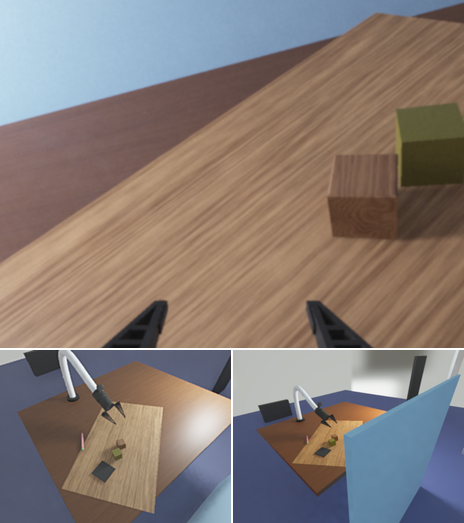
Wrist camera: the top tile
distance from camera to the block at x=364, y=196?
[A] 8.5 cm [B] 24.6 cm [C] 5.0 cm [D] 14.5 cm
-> [B] 24.6 cm
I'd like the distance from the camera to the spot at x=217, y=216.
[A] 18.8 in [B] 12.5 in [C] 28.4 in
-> [B] 12.5 in
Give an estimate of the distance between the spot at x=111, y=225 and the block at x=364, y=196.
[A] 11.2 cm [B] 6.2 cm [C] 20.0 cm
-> [C] 20.0 cm
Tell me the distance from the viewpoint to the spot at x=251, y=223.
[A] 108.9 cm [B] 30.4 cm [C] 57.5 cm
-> [B] 30.4 cm
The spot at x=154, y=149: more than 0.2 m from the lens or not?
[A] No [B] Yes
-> [B] Yes
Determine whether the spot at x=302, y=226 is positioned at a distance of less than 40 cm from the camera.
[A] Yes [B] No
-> [A] Yes
